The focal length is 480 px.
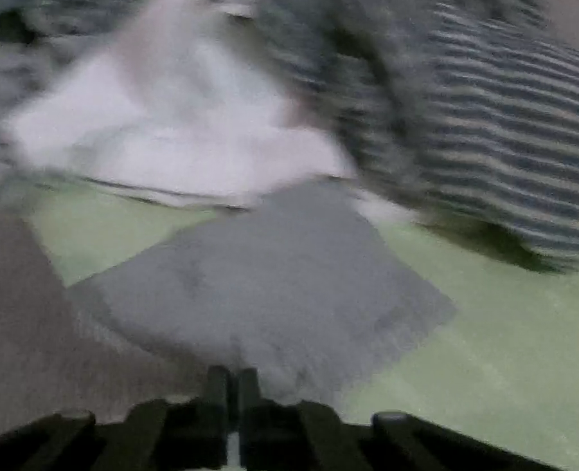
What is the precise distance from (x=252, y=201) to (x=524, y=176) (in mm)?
143

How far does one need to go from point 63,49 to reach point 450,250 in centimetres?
25.0

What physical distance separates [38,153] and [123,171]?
4.6 centimetres

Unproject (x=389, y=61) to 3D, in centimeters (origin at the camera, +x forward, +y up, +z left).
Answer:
(22.5, 8.7, -5.2)

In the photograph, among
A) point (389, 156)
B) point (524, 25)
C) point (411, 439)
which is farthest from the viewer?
point (524, 25)

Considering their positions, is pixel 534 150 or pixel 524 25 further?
pixel 524 25

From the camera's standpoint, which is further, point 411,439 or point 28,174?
point 28,174

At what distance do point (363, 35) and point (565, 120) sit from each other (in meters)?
0.117

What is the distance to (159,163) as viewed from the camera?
9.40 inches

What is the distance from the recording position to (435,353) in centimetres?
20.3

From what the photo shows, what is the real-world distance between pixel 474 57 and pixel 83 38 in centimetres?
21.9

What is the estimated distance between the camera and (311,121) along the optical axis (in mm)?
255

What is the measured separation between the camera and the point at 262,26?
0.722ft

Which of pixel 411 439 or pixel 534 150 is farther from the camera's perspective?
pixel 534 150

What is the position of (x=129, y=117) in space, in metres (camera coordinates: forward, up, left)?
(0.230, 0.062, 0.081)

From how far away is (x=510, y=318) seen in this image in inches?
9.03

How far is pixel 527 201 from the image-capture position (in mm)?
228

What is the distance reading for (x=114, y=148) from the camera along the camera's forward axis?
0.233m

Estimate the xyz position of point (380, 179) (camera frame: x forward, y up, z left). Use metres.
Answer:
(0.254, 0.030, -0.050)

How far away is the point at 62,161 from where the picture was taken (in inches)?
8.70

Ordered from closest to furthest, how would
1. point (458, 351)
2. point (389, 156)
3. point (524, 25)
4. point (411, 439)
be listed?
point (411, 439)
point (458, 351)
point (389, 156)
point (524, 25)

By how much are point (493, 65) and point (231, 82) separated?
14.3cm

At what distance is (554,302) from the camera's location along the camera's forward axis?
0.246 m
